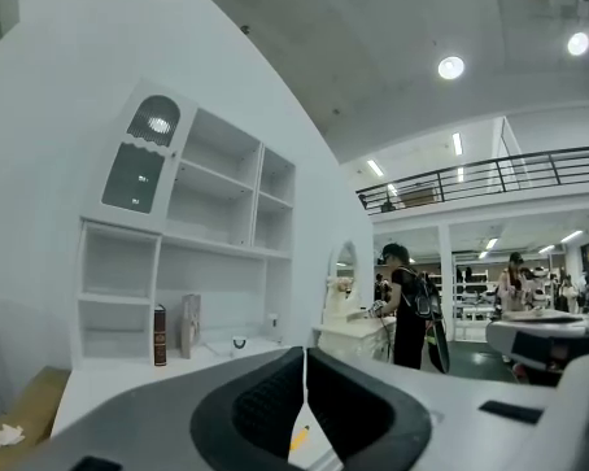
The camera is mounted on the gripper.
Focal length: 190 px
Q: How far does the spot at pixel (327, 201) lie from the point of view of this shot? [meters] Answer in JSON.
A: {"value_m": 2.00}
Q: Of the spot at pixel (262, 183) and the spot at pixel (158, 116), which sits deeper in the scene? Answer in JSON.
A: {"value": "spot at pixel (262, 183)"}
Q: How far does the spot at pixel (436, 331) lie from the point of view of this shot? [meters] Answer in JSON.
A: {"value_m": 1.23}
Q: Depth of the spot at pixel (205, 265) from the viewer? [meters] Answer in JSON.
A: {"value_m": 1.02}
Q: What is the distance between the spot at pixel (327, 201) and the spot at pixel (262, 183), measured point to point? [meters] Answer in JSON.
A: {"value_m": 0.84}
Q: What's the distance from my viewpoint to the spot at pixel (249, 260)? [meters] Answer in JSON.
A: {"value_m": 1.24}
